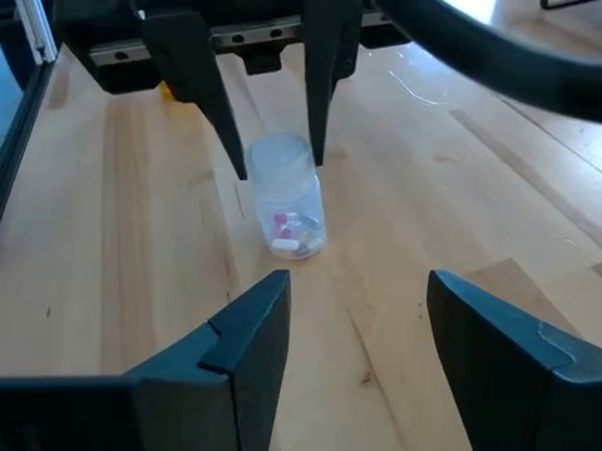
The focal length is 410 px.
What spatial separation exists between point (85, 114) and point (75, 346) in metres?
0.254

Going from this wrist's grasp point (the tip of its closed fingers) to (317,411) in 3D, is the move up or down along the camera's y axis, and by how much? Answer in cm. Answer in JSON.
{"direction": "down", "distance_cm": 5.8}

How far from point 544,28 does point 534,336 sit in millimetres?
439

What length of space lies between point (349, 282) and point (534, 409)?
151mm

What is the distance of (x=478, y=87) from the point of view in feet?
1.071

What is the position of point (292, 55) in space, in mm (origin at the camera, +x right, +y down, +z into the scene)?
(-7, -173, 417)

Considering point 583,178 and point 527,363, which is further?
point 583,178

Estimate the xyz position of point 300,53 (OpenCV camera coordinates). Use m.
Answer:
(0.000, -0.177, 0.420)

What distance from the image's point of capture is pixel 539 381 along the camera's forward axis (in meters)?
0.059

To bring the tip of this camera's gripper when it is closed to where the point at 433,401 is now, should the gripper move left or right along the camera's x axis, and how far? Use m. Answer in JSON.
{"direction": "right", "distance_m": 0.036}

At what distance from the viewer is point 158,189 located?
28.9 centimetres

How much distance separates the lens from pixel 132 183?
0.982 feet

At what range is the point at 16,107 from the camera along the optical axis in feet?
1.374

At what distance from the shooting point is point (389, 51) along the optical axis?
1.295 feet

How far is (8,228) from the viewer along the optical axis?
282 millimetres

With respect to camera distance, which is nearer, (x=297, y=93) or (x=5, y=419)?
(x=5, y=419)

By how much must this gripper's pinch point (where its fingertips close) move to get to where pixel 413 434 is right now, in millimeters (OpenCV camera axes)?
(25, 64, 50)

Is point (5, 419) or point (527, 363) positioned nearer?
point (5, 419)

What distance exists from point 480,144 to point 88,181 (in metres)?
0.282

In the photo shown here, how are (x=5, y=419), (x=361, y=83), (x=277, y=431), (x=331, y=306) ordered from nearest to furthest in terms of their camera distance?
(x=5, y=419)
(x=277, y=431)
(x=331, y=306)
(x=361, y=83)

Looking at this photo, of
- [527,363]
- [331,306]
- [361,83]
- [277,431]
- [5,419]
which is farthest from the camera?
[361,83]

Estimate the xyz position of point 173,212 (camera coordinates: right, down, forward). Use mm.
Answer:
(-81, -8, 270)

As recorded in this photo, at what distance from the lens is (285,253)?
22.6 centimetres

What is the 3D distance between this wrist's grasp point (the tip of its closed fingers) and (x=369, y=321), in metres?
0.091

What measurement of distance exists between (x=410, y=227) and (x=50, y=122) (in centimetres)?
34.0

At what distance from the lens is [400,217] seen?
0.237 metres
